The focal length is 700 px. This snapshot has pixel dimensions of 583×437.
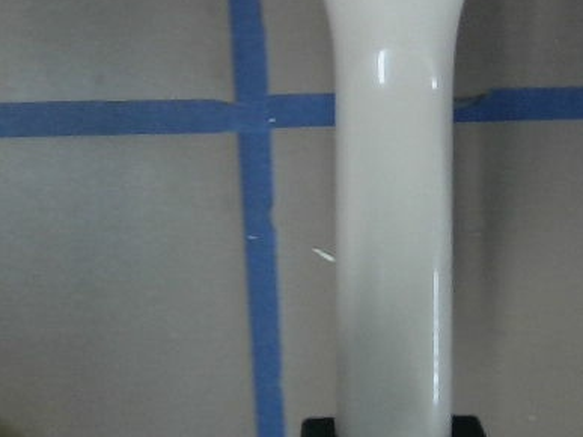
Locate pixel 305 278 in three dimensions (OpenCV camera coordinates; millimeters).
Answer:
(4, 19, 224)

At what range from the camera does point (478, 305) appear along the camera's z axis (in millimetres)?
229

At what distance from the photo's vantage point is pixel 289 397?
0.782ft

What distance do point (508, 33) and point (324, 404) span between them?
135mm

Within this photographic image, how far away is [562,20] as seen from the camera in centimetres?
19.9

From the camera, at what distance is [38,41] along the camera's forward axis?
0.650ft

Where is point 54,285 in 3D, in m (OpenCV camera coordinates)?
(-0.073, 0.021, 0.222)

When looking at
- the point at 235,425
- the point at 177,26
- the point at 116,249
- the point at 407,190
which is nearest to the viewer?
the point at 407,190

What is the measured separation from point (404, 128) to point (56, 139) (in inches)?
4.81

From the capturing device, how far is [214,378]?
0.771 ft

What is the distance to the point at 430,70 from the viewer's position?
0.405 ft

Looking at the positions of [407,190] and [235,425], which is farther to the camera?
[235,425]

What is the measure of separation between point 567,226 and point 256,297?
103 mm

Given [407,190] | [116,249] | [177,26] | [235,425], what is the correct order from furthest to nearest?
[235,425] → [116,249] → [177,26] → [407,190]

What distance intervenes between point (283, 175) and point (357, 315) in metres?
0.092

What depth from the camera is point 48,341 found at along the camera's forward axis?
0.229m

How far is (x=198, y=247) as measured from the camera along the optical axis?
0.720 ft

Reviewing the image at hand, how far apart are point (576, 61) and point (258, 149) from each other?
0.326 feet

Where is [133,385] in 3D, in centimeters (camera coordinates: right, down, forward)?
(-5.2, 5.5, 23.5)

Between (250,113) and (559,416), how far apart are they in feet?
0.502

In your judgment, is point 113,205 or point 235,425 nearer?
point 113,205

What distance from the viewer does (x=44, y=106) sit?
20.4 centimetres
